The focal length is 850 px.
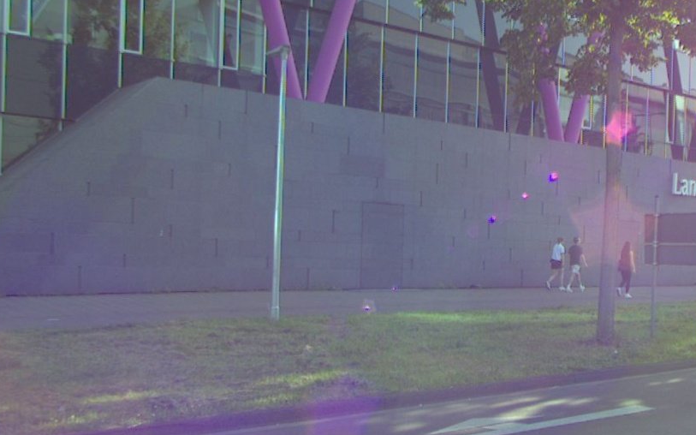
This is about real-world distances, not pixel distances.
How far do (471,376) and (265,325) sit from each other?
520 centimetres

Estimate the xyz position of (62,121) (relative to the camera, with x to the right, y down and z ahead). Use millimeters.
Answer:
(-7277, -2369, 22761)

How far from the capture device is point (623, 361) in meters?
11.2

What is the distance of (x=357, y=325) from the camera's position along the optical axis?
47.9 feet

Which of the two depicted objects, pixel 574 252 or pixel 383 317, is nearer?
pixel 383 317

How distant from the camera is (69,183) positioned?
19299mm

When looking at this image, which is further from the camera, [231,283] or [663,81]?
[663,81]

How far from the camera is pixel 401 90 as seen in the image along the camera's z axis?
27.1 metres

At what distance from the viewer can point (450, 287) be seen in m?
25.4

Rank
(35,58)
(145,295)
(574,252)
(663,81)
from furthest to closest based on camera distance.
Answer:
(663,81)
(574,252)
(35,58)
(145,295)

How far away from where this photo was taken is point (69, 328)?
13.1 m

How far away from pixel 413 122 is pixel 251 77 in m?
4.74

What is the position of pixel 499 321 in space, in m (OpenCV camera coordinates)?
(2.95, 1.94, 16.19)

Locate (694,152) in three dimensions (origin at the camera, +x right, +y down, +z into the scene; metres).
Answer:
(15.20, -2.72, 36.21)

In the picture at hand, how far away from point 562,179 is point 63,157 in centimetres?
1662

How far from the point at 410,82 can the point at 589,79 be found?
36.6 feet

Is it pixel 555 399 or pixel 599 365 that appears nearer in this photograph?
pixel 555 399

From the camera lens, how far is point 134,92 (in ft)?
66.3

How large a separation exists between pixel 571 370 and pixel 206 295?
1117 centimetres

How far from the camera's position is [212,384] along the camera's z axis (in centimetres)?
901

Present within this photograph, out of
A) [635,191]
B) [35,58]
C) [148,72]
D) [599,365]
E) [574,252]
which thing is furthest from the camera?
[635,191]

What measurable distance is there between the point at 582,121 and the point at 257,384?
83.8ft

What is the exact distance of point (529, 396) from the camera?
29.7ft
